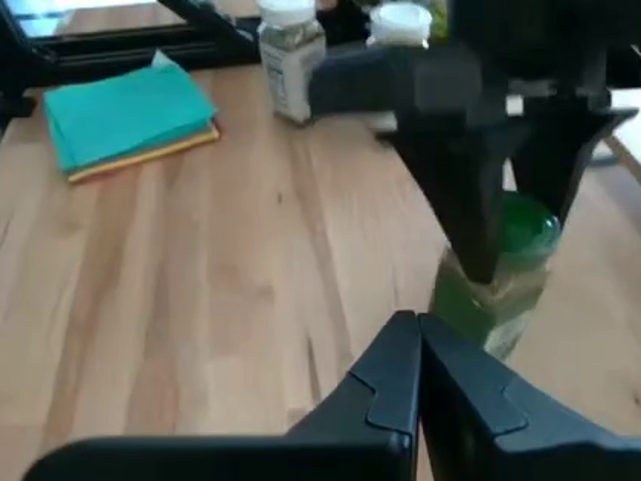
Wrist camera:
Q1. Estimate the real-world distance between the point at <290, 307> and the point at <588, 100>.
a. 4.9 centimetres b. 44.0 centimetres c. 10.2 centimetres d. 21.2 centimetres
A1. d

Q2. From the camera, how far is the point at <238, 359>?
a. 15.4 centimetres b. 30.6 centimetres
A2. b

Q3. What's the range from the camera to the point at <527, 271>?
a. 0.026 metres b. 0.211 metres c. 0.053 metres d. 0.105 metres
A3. b

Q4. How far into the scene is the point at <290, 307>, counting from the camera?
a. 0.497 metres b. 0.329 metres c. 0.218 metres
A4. b

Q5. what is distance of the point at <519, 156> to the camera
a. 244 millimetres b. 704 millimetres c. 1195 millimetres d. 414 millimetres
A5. a

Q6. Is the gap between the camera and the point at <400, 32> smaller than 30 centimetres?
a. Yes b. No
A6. b

